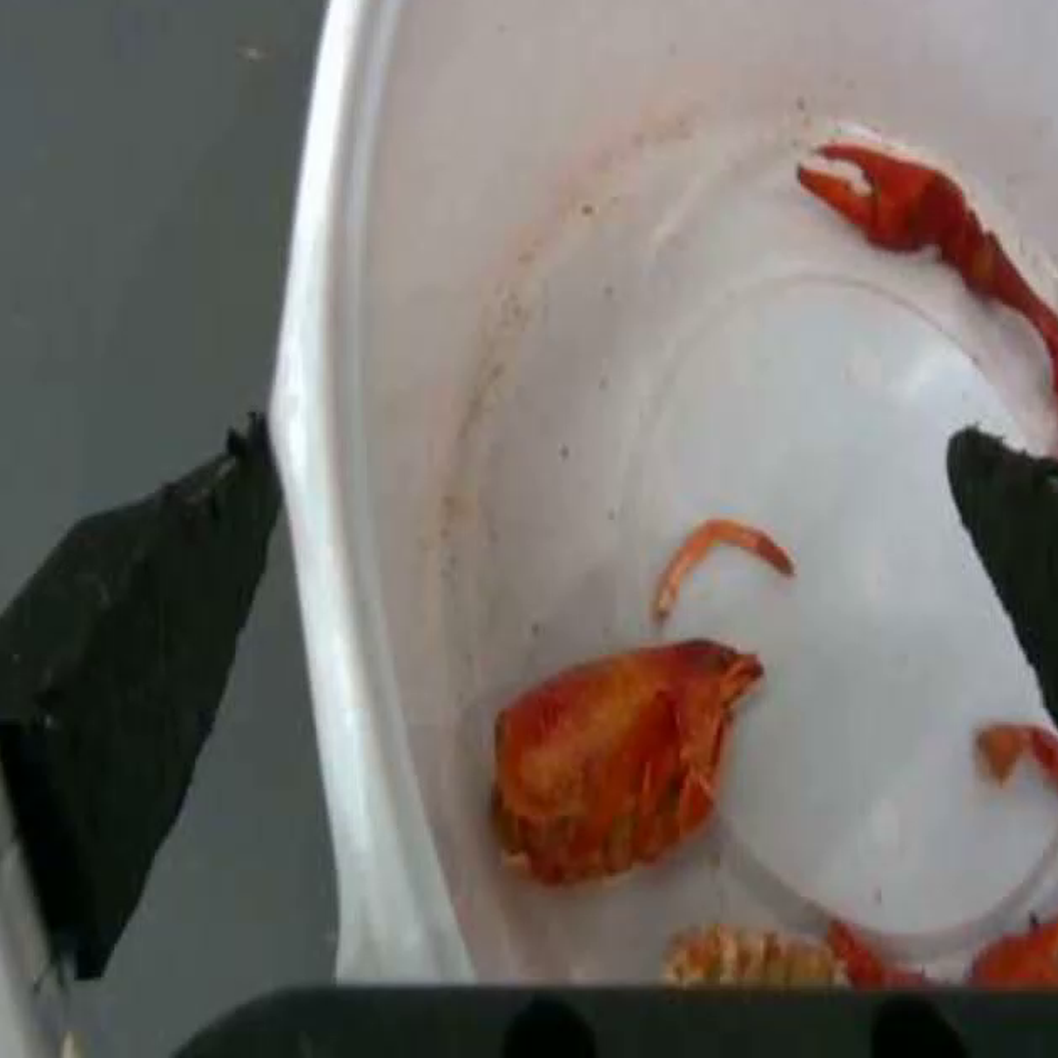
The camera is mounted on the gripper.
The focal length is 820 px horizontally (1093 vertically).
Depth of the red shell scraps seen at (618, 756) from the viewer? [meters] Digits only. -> 0.151
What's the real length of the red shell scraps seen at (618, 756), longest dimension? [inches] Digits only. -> 1.9
